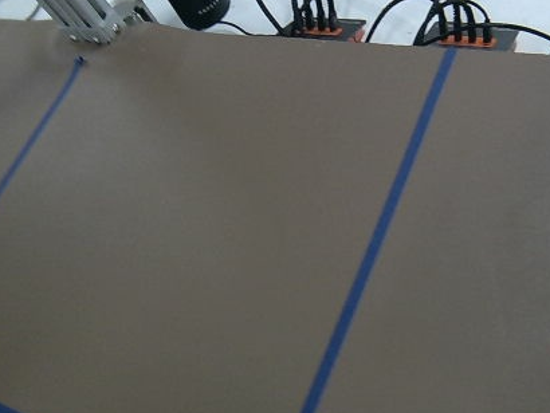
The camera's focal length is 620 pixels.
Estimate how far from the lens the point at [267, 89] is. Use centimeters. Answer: About 58.1 centimeters from the camera.
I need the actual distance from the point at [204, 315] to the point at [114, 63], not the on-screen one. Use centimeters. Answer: I get 33.1 centimeters.
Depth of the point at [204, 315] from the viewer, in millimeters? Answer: About 487 millimeters from the camera.
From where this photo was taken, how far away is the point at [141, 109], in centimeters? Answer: Looks like 64.4 centimeters.
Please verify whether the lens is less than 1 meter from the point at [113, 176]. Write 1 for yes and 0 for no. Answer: 1
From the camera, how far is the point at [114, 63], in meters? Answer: That's 0.685 meters.
